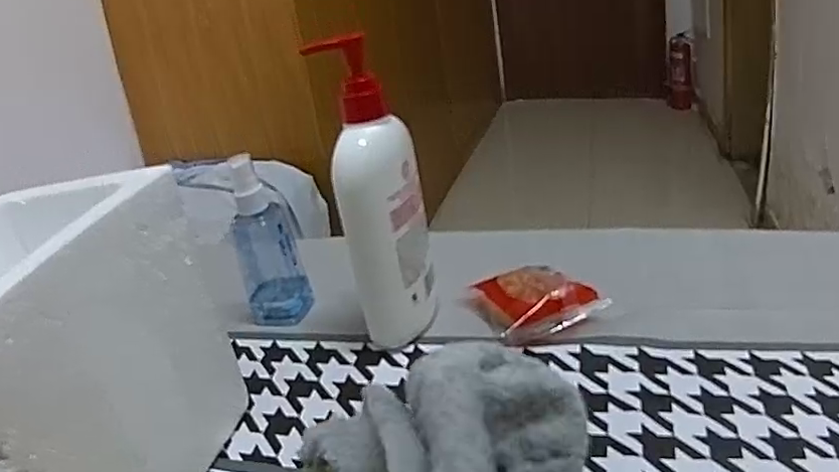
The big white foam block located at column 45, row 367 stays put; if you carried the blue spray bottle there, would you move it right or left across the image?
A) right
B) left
B) left
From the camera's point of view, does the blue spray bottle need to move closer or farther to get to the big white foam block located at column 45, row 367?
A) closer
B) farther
A) closer
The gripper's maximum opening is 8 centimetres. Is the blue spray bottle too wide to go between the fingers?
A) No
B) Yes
A) No
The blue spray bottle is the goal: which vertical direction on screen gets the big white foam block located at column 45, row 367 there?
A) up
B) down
A) up
